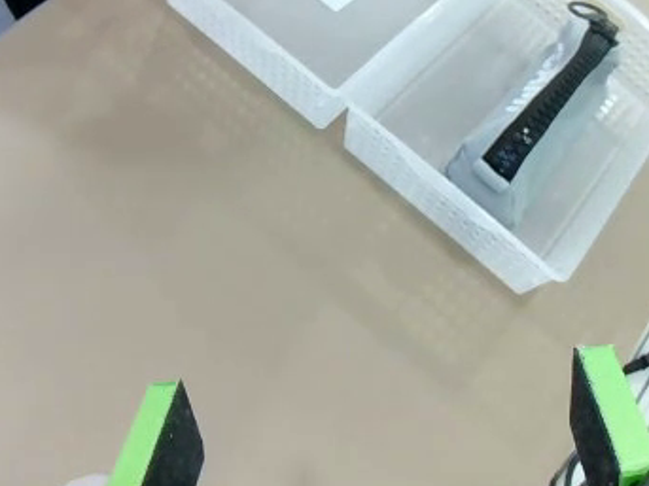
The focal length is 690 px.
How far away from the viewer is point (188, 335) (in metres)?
0.49

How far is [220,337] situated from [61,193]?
0.17 meters

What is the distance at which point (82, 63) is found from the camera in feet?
1.84

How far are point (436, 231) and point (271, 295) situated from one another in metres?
0.14

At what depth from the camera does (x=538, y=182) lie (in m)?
0.54

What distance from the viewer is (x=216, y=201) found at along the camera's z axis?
1.757 feet

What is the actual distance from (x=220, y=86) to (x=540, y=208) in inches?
11.66

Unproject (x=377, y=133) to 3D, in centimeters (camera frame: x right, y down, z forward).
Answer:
(3.9, -8.0, 50.0)

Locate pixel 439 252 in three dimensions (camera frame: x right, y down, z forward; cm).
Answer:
(9.3, 0.8, 55.0)

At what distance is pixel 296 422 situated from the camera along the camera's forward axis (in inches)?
19.11

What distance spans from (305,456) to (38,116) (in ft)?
1.14

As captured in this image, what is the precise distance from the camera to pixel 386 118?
582mm

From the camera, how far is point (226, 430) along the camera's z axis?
0.47 meters

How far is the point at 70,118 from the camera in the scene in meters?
0.54

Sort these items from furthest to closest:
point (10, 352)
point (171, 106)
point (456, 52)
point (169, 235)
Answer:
point (456, 52) > point (171, 106) > point (169, 235) > point (10, 352)

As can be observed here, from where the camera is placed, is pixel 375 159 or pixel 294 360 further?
pixel 375 159

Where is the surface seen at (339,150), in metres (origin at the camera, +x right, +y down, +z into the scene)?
(0.013, -0.077, 0.569)

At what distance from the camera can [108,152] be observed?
53.6cm

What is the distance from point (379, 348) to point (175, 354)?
0.15 m

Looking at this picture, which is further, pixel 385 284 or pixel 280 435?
pixel 385 284

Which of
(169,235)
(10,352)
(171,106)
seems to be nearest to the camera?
(10,352)

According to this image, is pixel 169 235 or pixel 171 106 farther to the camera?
pixel 171 106

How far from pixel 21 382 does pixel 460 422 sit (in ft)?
1.07
